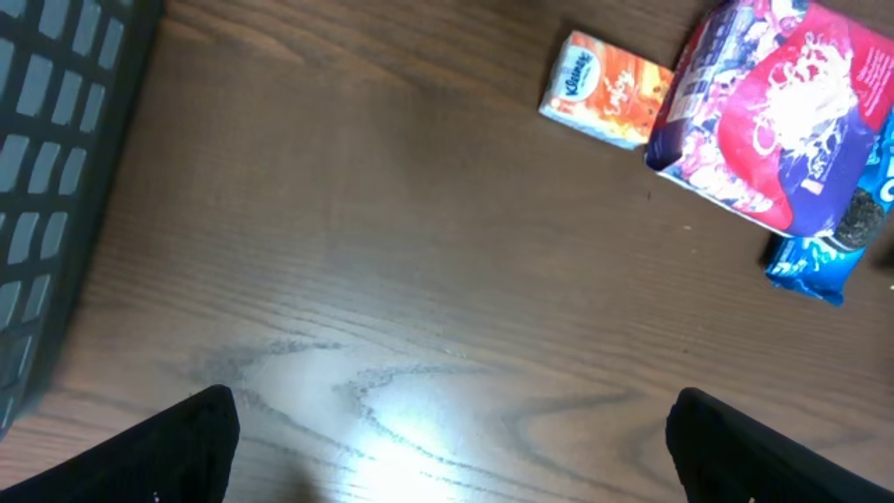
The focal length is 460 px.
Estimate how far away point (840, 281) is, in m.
0.32
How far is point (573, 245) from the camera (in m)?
0.33
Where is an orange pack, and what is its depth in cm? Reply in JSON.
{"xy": [606, 91], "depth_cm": 29.3}
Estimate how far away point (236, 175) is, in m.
0.31
